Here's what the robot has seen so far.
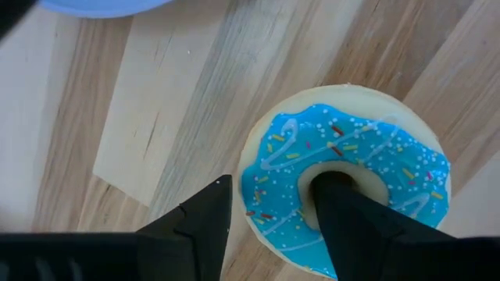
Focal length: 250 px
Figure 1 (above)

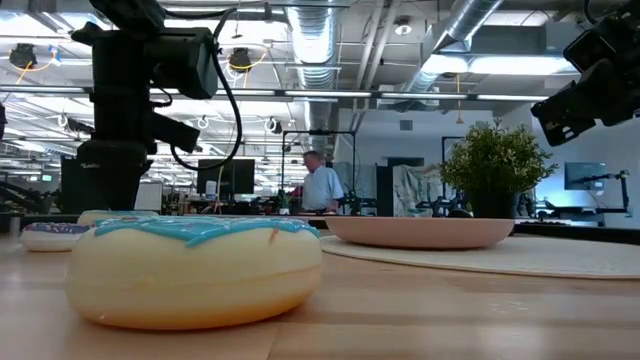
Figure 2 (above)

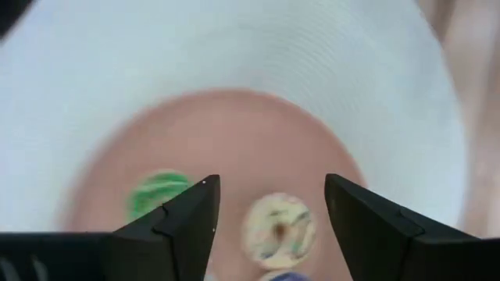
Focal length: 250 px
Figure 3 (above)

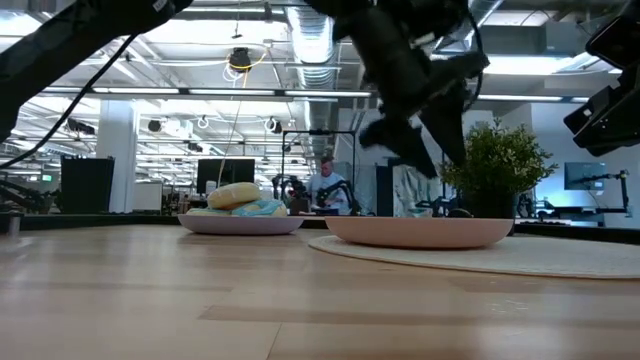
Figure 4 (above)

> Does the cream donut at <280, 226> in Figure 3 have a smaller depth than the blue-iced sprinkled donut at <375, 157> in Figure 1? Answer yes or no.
No
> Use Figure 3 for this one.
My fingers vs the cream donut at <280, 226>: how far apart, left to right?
0.3 inches right
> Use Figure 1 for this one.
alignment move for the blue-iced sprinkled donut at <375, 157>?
1.3 inches right / 0.8 inches up
